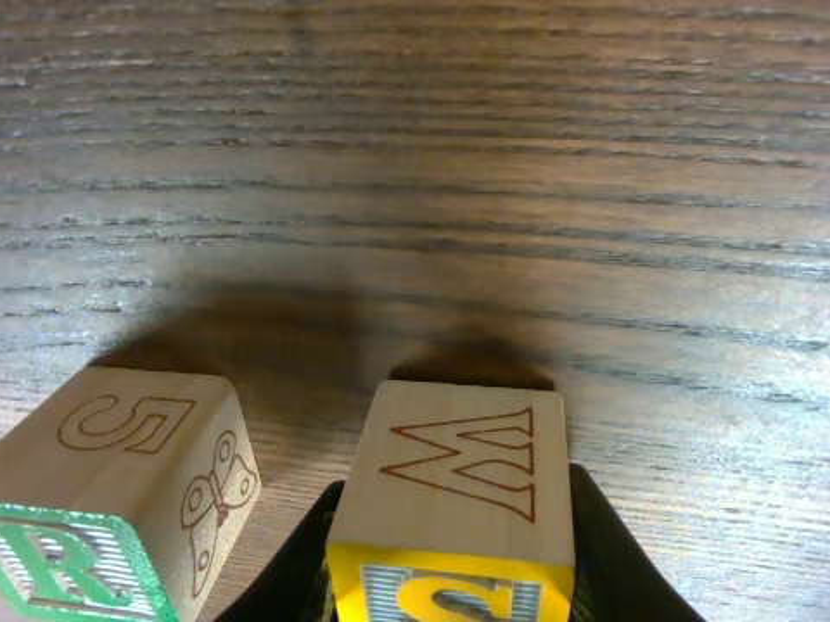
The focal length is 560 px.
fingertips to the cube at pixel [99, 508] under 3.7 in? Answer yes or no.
yes

